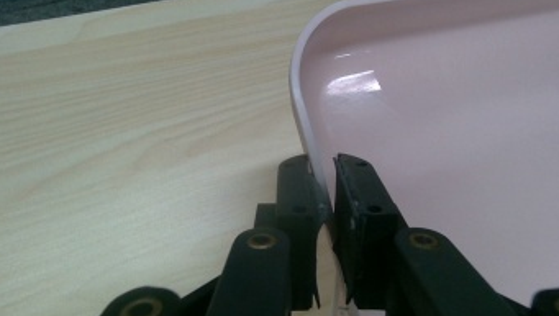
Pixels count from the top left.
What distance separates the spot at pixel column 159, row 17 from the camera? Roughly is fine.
249 mm.
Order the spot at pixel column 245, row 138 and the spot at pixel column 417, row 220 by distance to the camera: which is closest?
Pretty sure it's the spot at pixel column 417, row 220.
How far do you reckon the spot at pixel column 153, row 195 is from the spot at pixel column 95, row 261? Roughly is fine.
Roughly 50 mm in a straight line.
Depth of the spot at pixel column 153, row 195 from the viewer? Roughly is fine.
The camera is 224 mm from the spot at pixel column 153, row 195.
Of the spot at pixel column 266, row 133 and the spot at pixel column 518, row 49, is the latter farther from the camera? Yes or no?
No
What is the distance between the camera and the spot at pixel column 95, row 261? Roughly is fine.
Maybe 212 mm.
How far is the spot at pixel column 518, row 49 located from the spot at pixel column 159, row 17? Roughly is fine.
About 221 mm apart.
